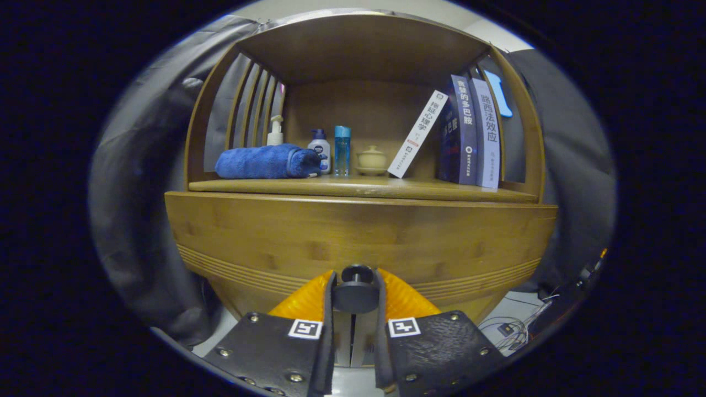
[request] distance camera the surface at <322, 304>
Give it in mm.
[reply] 94
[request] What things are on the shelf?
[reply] towel, bottles, lidded pot, books
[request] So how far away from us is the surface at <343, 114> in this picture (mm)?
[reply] 488
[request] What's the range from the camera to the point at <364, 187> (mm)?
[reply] 186
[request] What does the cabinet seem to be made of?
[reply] wood or bamboo
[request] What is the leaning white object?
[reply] a book
